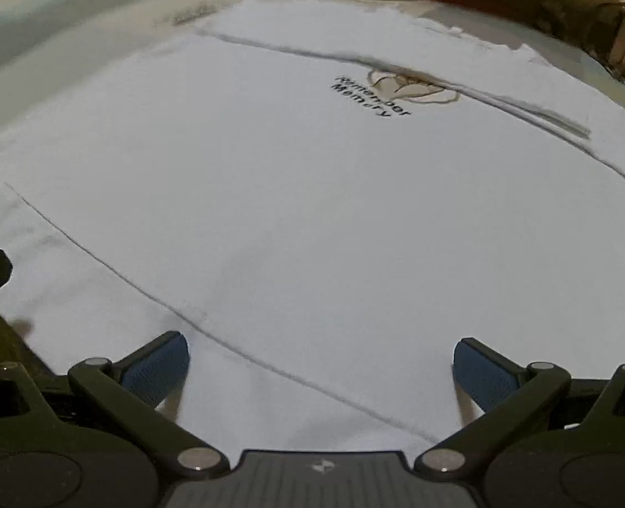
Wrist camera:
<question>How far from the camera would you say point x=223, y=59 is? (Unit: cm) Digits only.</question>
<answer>33.0</answer>
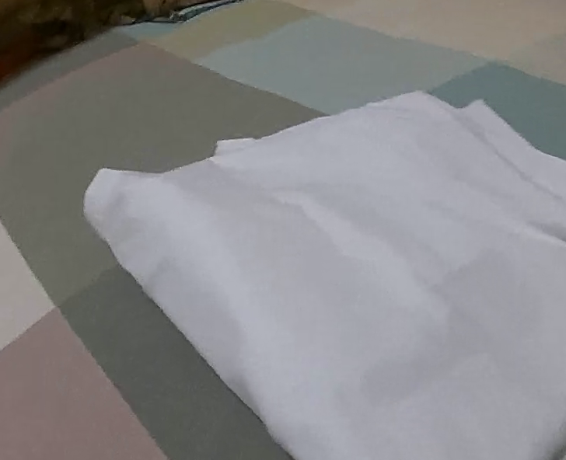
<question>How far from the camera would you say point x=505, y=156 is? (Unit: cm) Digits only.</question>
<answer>34.7</answer>
